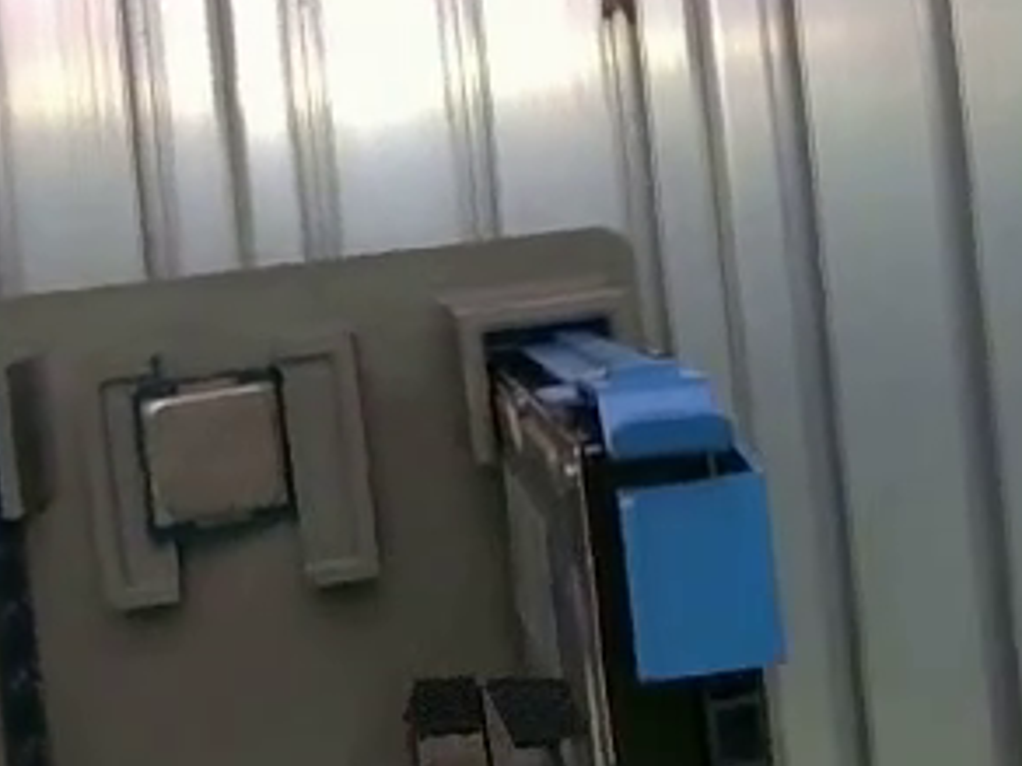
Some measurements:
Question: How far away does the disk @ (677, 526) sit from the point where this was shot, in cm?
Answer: 18.8 cm

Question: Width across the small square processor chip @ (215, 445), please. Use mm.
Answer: 33 mm

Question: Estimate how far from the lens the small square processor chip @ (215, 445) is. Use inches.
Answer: 12.9 in

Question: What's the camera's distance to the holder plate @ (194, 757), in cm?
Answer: 33.5 cm

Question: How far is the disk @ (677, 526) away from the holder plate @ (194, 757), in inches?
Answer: 7.6 in

